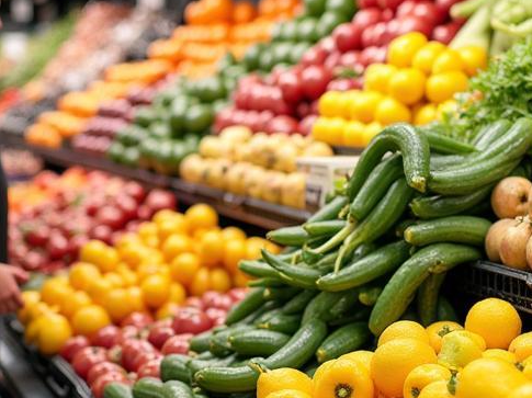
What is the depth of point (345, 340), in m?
2.713
